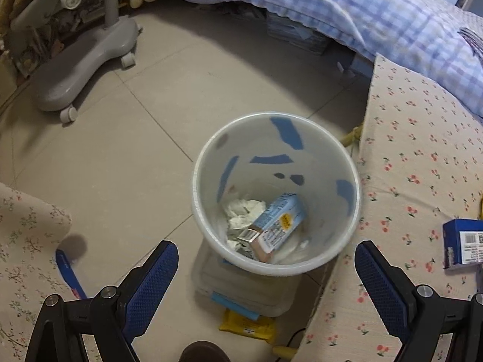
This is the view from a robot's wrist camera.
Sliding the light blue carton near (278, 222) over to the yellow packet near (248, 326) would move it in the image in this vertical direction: down.
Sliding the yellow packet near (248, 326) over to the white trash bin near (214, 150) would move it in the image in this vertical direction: up.
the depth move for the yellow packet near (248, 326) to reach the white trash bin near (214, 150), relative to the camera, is closer
